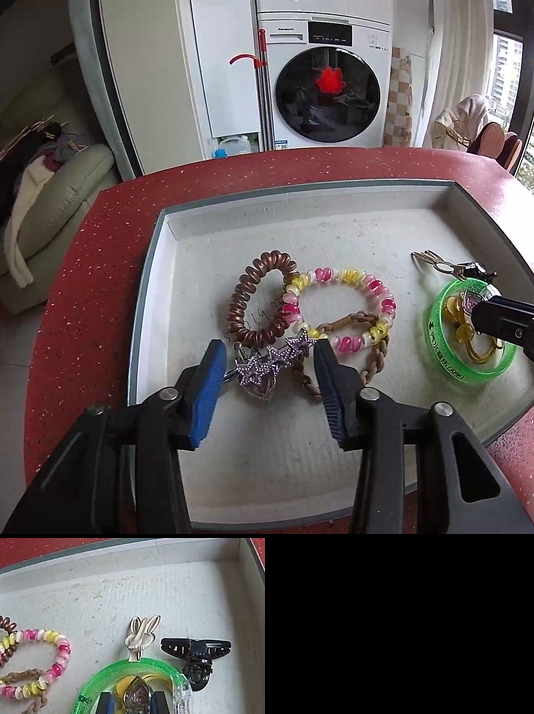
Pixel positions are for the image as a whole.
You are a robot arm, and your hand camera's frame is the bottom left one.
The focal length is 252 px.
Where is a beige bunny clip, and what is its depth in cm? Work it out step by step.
Location: (140, 632)
Edge pixels: (128, 634), (154, 641)
Span in pixels = √((154 − 128)² + (641 − 634)²) = 27 px
Real span ≈ 1.8 cm
Distance from the camera = focal length × real span ÷ span in pixels = 252 × 1.8 ÷ 27 = 16.8 cm
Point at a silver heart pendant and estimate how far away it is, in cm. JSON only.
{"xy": [134, 705], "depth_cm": 13.6}
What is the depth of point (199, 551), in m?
0.20
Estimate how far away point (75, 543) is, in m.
0.29
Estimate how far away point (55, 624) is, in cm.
21.0
